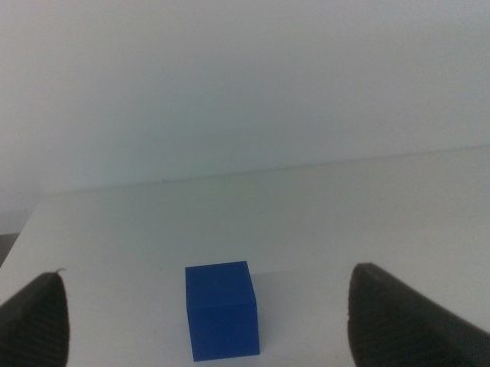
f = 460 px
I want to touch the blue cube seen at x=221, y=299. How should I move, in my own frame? right by 1.5 cm / down by 12.4 cm / forward by 17.0 cm
